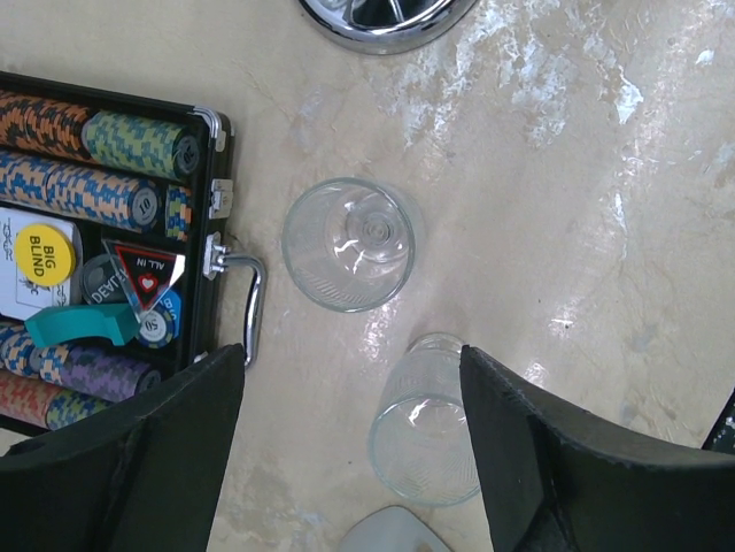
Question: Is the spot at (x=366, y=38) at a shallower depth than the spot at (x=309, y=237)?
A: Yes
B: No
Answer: B

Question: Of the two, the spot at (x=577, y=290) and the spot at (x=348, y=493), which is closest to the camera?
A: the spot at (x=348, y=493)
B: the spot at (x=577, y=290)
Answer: B

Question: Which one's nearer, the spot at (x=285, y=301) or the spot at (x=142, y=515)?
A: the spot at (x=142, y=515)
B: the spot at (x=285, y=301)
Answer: A

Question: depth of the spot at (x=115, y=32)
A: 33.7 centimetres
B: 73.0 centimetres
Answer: A

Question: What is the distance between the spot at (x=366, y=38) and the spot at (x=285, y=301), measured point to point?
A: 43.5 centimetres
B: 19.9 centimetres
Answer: B

